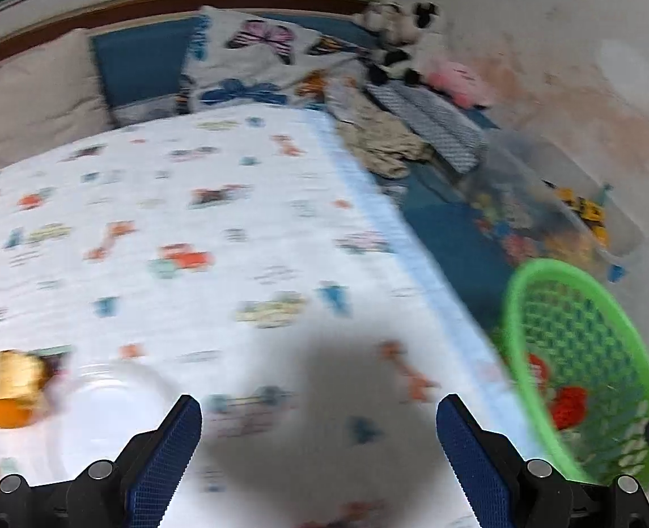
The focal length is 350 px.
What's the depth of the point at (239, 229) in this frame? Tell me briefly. Approximately 0.286 meters.
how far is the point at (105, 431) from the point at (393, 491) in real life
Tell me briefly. Somewhere around 0.174 meters.
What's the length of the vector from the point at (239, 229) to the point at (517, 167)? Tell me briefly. The distance is about 0.655 meters.
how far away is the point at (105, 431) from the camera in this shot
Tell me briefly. It's about 0.158 meters away.
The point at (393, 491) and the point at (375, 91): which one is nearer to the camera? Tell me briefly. The point at (393, 491).
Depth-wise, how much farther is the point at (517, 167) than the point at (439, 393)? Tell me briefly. Around 0.454 meters deeper.
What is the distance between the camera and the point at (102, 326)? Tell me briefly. The depth is 0.204 meters.
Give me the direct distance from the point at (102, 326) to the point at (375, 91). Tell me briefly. Somewhere around 1.172 meters.
